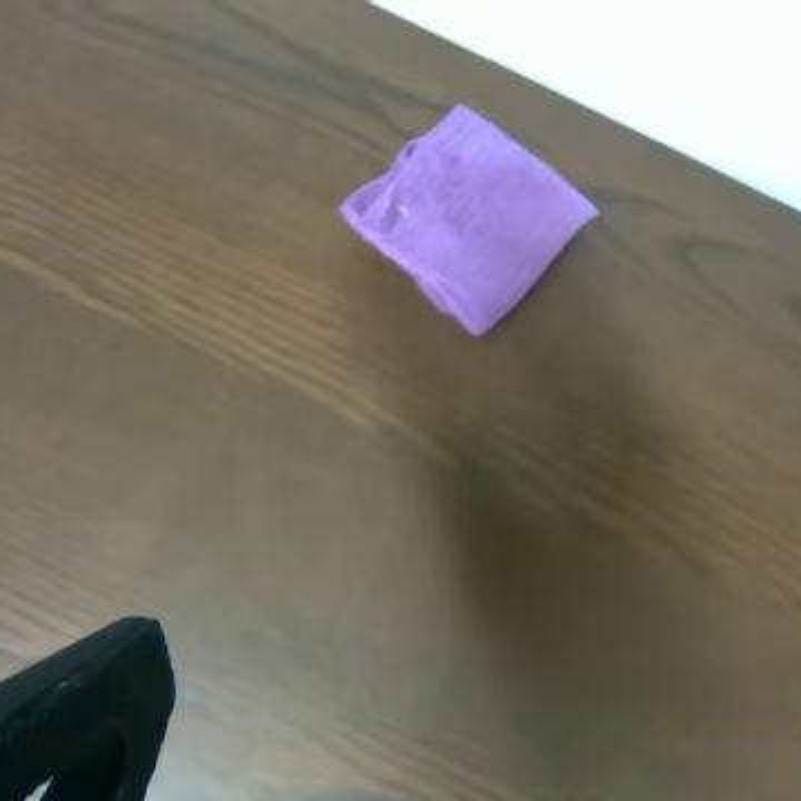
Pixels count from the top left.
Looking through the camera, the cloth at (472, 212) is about 49.3 centimeters away.
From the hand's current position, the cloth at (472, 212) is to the left.
